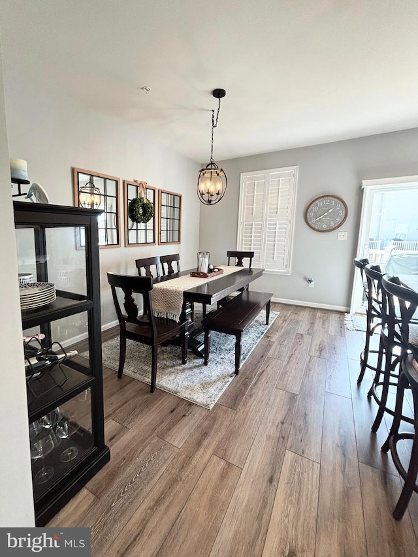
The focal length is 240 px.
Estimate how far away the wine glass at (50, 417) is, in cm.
131.0
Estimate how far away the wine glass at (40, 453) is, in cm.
122.6
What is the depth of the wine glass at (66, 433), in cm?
135.3
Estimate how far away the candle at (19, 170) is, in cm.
110.1
